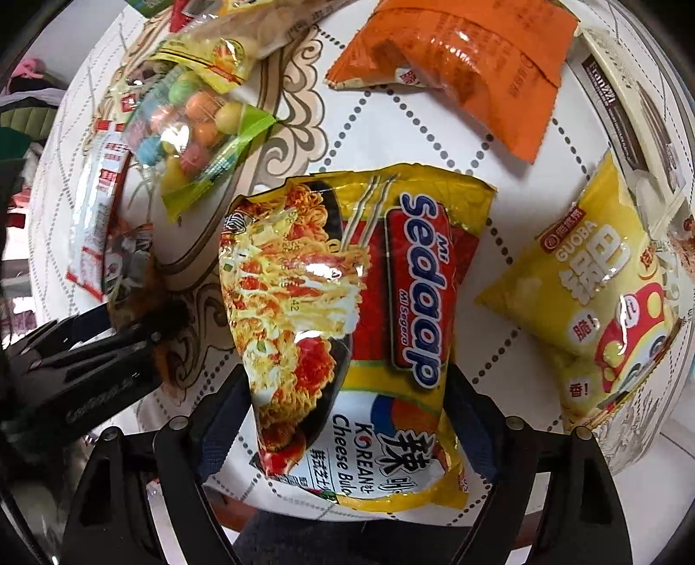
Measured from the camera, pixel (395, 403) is 8.4 cm away.
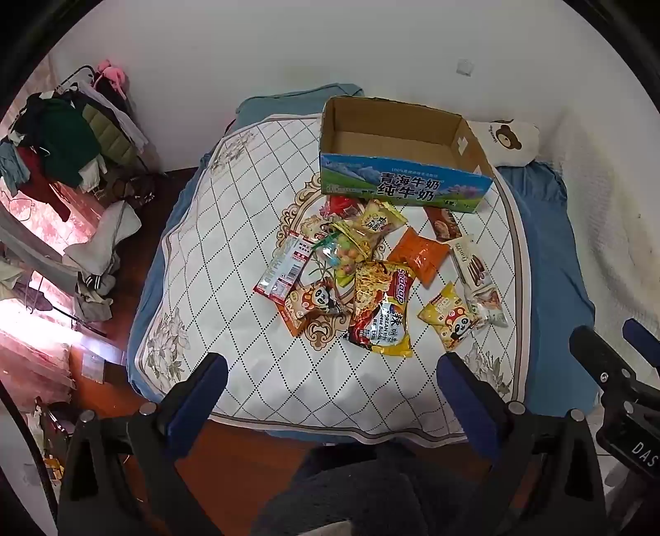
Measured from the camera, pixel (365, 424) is 37.7 cm away.
